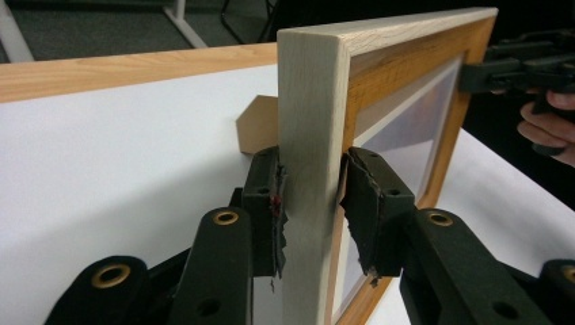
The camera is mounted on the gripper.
closer one (pixel (417, 42), pixel (68, 111)) - pixel (417, 42)
range to pixel (459, 72) - 24 centimetres
pixel (399, 160) depth from viewpoint - 19 centimetres
